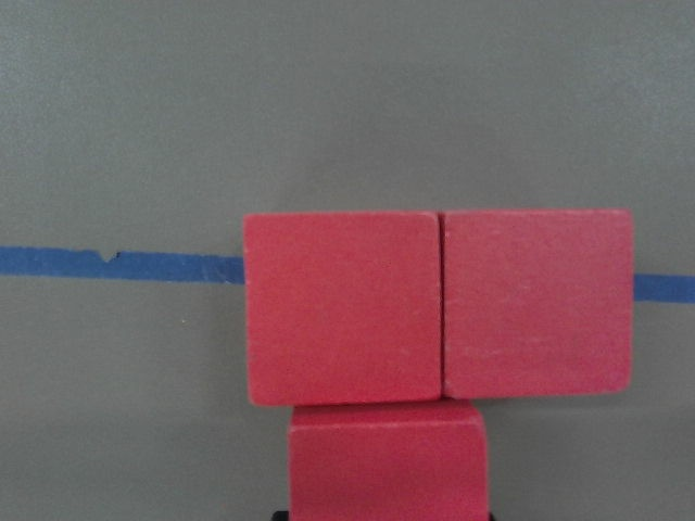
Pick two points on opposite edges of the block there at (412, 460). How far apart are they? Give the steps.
Actual size ~ 5.0 cm
Endpoints: (289, 460), (485, 460)
Size in pixels = 485 - 289 = 196 px
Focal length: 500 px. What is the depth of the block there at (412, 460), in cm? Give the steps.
Distance from the camera = focal length * actual size / size in pixels = 500 * 5.0 / 196 = 12.8 cm
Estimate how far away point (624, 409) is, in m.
0.187
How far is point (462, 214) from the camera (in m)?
0.132
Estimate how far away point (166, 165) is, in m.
0.175
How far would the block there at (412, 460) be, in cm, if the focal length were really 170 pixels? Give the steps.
Distance from the camera = focal length * actual size / size in pixels = 170 * 5.0 / 196 = 4.3 cm
